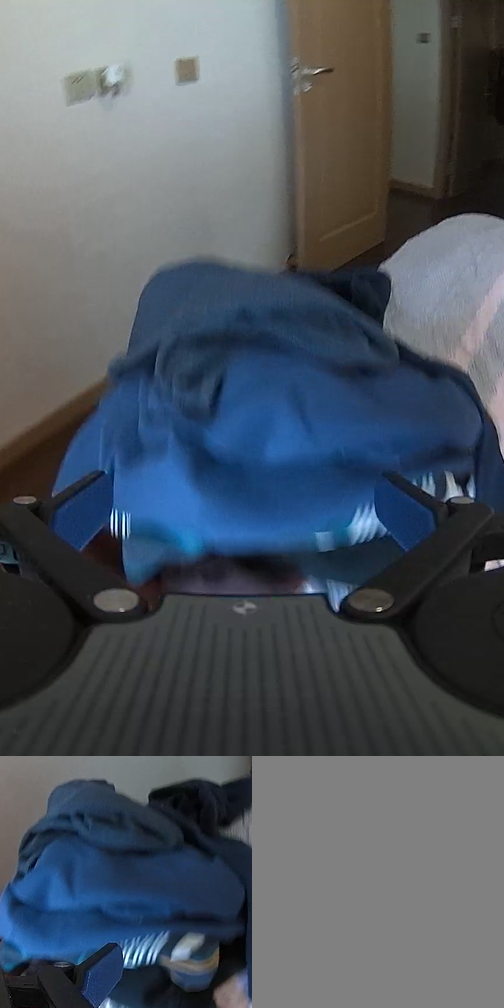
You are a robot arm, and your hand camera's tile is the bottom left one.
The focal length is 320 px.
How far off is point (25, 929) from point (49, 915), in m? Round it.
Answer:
0.04m.
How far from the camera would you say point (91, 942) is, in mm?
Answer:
397mm.
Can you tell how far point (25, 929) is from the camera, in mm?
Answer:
421mm.
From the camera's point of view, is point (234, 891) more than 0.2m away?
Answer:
Yes.
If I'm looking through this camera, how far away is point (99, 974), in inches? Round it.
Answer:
4in.
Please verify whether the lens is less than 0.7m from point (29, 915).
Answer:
Yes.
